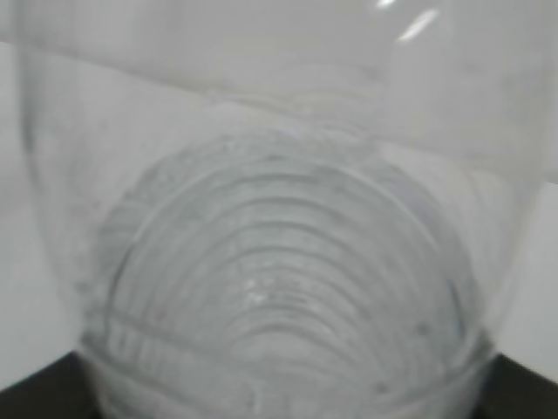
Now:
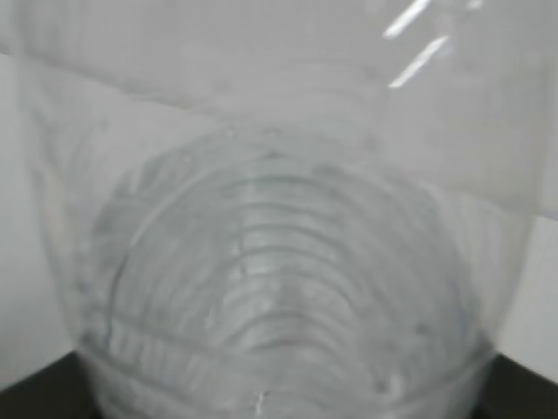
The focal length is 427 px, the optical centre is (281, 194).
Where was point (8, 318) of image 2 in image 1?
[40, 327]
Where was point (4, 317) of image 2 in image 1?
[37, 326]
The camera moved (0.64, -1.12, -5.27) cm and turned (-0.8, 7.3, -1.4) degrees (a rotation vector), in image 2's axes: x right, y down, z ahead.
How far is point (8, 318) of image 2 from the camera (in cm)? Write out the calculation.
In image 1: (40, 327)
Lens distortion: small
Without the rotation = (40, 327) rotated by (0.8, -7.3, 1.4) degrees = (-40, 325)
Disparity in x = -40 − 8 = -48 px
Pixels from centre = -40 − 281 = -321 px
Depth = (focal length × move right − pixels from centre × move ahead) / disparity = (427 × 0.64 − (-321) × (-5.27)) / (-48) = (273.28 − 1691.67) / (-48) = -1418.39 / (-48) = 29.5 cm
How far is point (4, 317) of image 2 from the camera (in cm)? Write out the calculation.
In image 1: (37, 326)
Lens distortion: small
Without the rotation = (37, 326) rotated by (0.8, -7.3, 1.4) degrees = (-43, 324)
Disparity in x = -43 − 4 = -47 px
Pixels from centre = -43 − 281 = -324 px
Depth = (focal length × move right − pixels from centre × move ahead) / disparity = (427 × 0.64 − (-324) × (-5.27)) / (-47) = (273.28 − 1707.48) / (-47) = -1434.2 / (-47) = 30.5 cm
